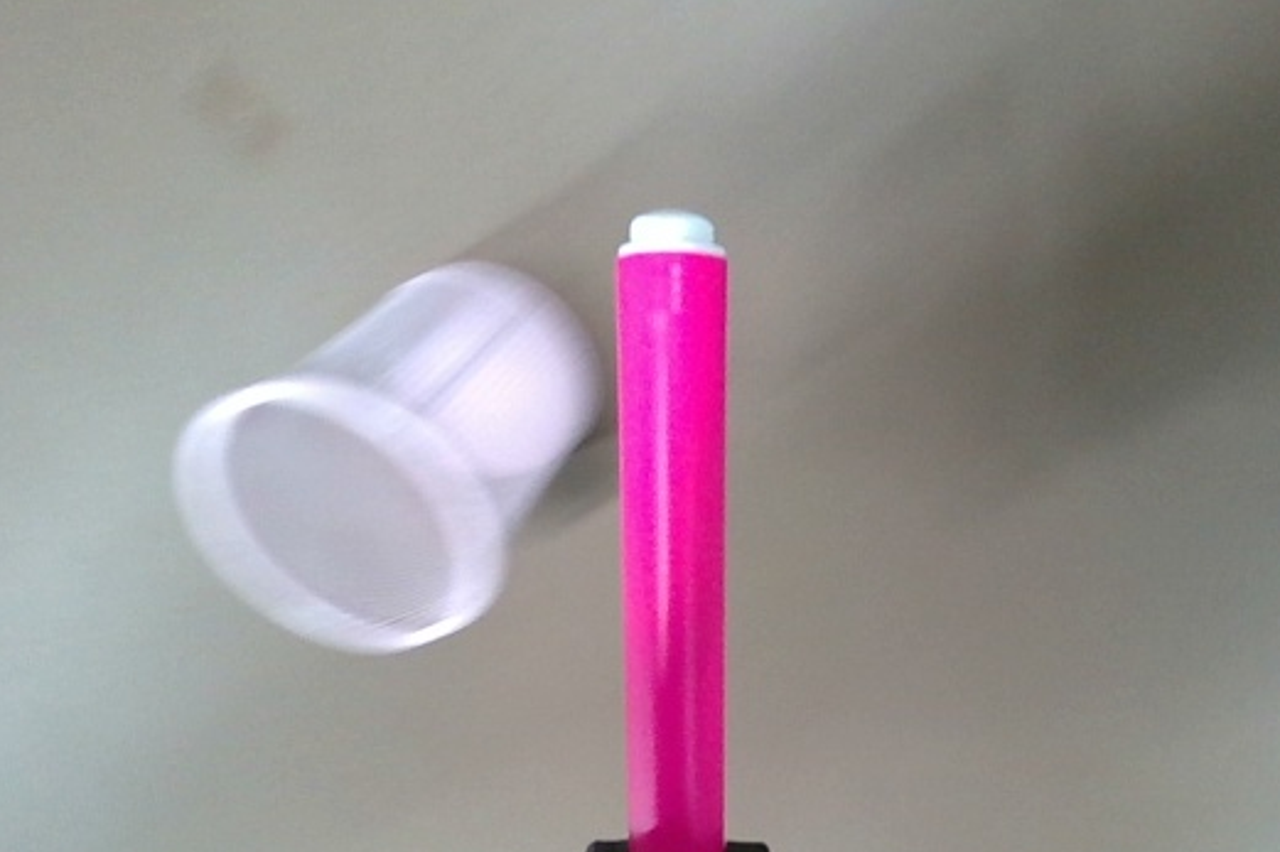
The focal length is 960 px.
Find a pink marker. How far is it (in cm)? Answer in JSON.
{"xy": [669, 263], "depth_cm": 12.7}
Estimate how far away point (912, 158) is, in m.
0.268
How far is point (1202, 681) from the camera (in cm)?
35.5
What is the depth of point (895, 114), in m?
0.262
